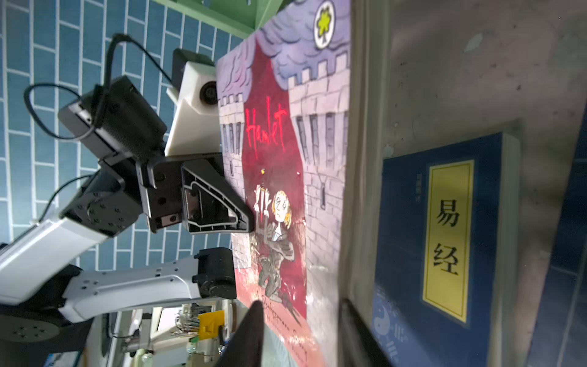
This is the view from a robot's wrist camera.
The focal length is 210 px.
does the gripper need to shift left to line up with the blue book near 447,245
Write 1 for yes and 0 for no. 0
what in-plane offset gets the end effector aligned with the cover near 284,75 in the wrist cam view
Report lengths in inches. Answer in a sentence. Shift 0.2 inches left and 3.5 inches up.
What's the range from the camera to the cover near 284,75, in inches? Answer in a sentence. The depth is 3.9 inches.
